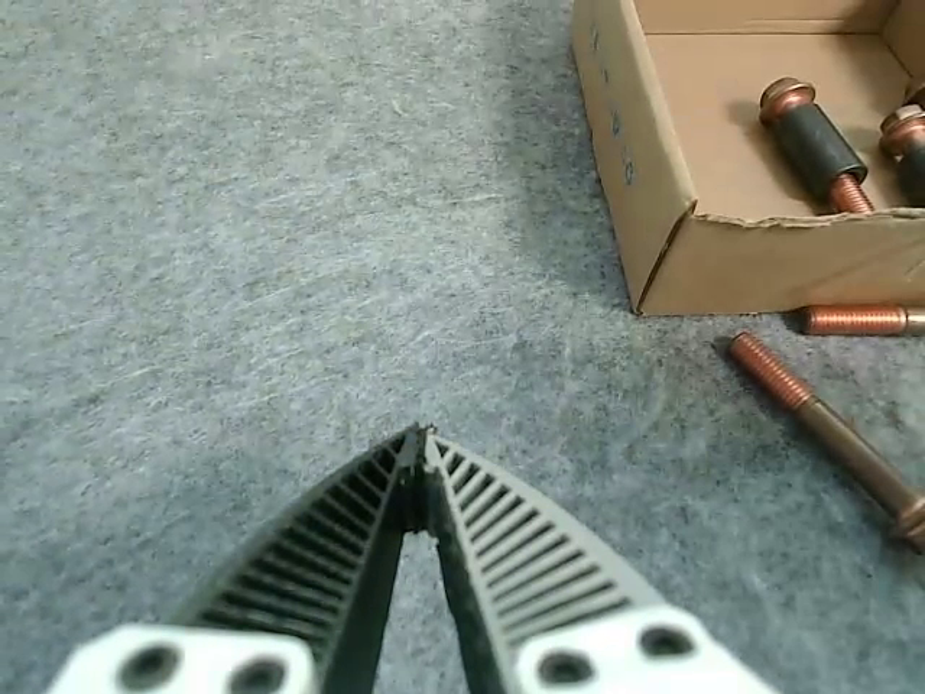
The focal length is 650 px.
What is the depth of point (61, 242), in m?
0.229
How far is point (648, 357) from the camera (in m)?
0.206
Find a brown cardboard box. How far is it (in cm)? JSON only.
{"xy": [720, 234], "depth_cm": 17.5}
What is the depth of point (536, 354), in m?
0.205
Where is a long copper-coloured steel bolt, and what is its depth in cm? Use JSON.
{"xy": [788, 389], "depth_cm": 19.3}
